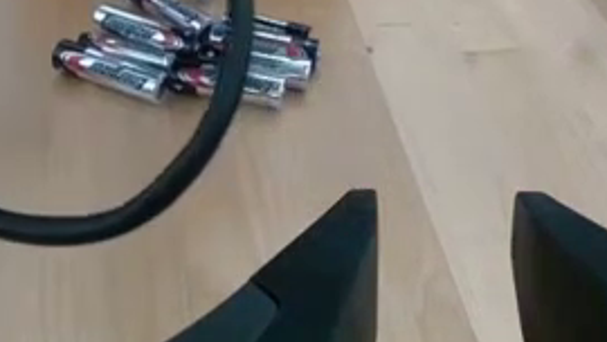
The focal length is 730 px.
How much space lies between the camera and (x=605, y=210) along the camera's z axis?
0.955 ft

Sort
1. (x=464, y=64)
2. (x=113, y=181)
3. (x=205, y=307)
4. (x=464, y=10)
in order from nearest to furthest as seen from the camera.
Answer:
1. (x=205, y=307)
2. (x=113, y=181)
3. (x=464, y=64)
4. (x=464, y=10)

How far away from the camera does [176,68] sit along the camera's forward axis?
1.042 feet

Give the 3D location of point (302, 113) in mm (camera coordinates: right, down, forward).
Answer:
(0, -25, 315)

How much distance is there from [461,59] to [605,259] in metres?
0.279

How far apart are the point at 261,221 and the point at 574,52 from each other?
18.8 centimetres

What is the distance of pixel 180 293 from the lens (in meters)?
0.256

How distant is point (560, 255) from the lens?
3.25 inches

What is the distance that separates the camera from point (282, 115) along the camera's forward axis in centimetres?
31.3

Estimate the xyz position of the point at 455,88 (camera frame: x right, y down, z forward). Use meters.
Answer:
(0.071, -0.038, 0.331)

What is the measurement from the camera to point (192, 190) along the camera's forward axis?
0.284m

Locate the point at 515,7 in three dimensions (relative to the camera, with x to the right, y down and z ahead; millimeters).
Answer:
(114, -87, 377)

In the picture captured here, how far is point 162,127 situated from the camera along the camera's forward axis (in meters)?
0.305

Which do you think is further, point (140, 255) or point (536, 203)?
point (140, 255)

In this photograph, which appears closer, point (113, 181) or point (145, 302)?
point (145, 302)

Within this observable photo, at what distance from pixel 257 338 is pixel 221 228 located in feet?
0.692

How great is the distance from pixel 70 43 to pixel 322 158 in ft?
0.397

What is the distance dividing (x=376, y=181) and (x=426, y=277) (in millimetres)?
46

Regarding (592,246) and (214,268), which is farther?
(214,268)

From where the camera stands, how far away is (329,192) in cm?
28.9

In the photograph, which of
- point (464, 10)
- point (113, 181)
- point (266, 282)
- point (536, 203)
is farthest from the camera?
point (464, 10)

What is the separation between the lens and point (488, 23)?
36.6 cm

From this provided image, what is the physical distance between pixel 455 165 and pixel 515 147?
31mm
